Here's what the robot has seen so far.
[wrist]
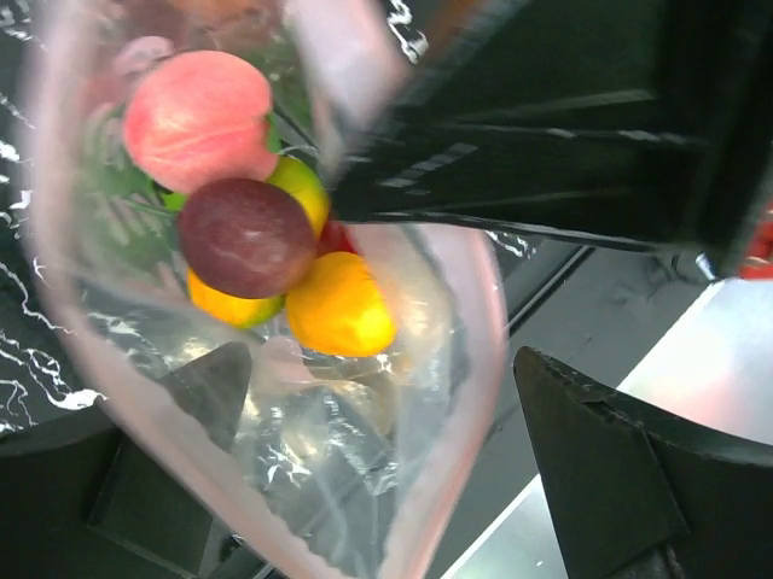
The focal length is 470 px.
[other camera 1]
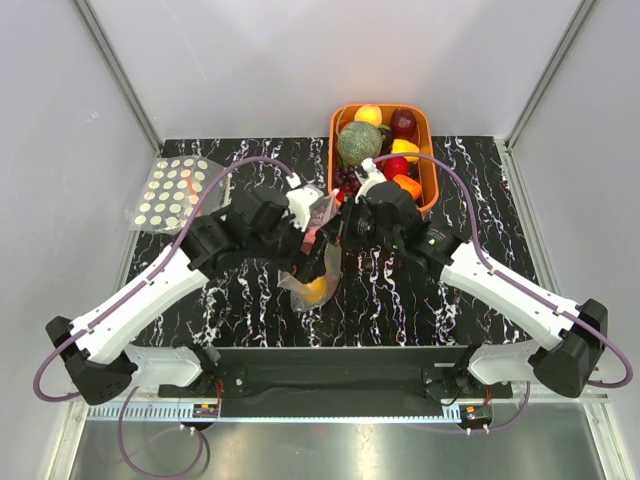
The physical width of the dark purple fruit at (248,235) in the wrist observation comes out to 5.9 centimeters.
